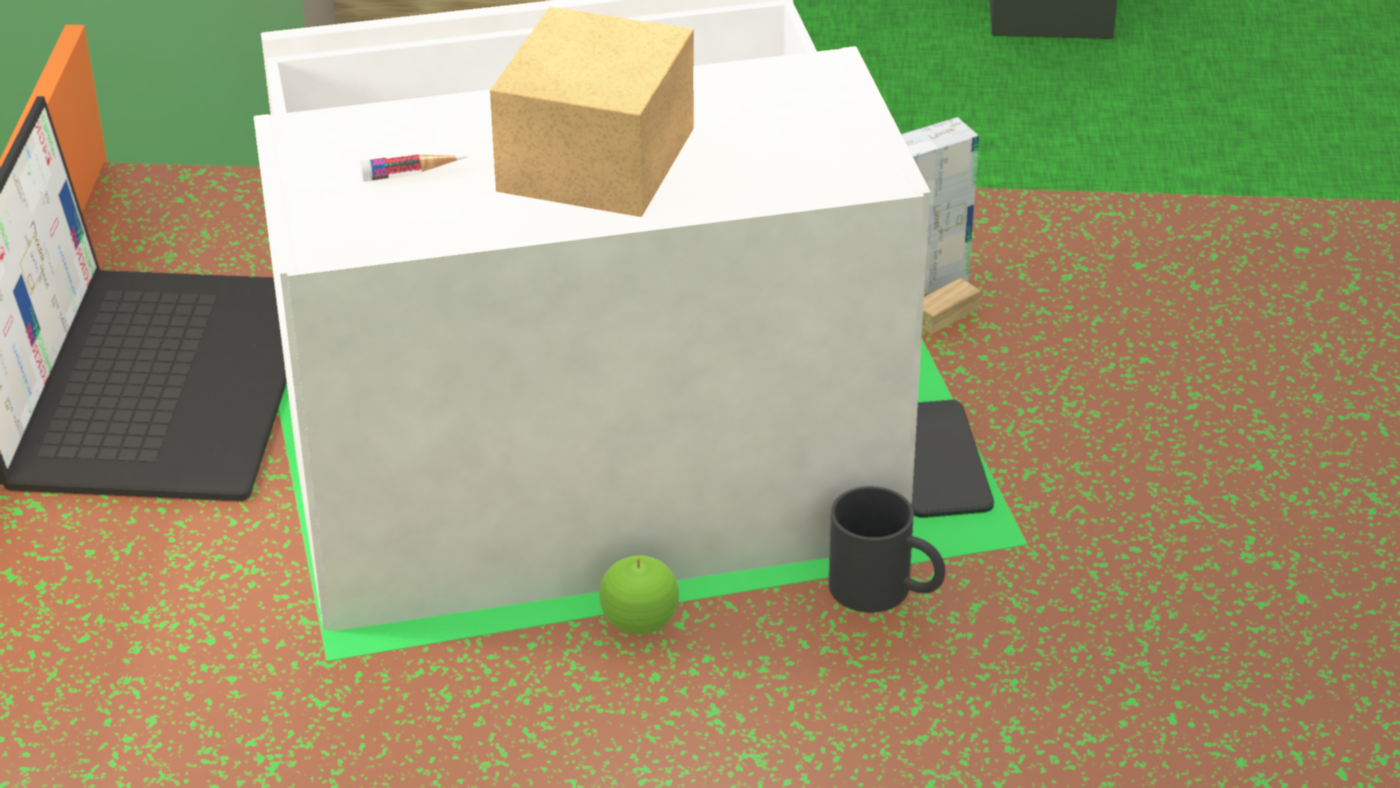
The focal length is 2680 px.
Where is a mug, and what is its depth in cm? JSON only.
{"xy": [876, 550], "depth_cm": 228.2}
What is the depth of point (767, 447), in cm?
228.9
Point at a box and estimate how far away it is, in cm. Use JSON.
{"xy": [593, 111], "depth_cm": 209.0}
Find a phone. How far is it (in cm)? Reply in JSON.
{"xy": [947, 464], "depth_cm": 247.2}
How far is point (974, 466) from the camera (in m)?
2.470
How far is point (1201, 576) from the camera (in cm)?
236.3
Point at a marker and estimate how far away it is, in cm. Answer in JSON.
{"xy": [403, 165], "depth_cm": 217.5}
